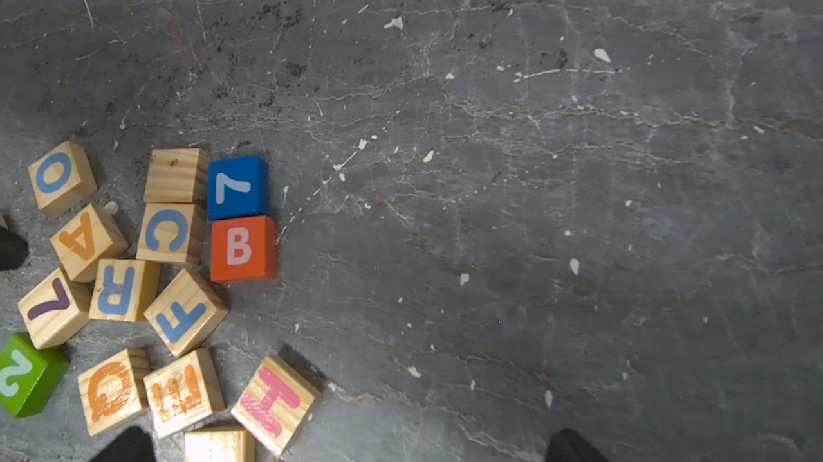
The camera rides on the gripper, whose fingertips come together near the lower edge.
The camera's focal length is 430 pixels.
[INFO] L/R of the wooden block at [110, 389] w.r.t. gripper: Left.
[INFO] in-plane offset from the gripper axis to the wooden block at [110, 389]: Left 123 mm, down 86 mm.
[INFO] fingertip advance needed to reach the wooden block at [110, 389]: 90 mm.
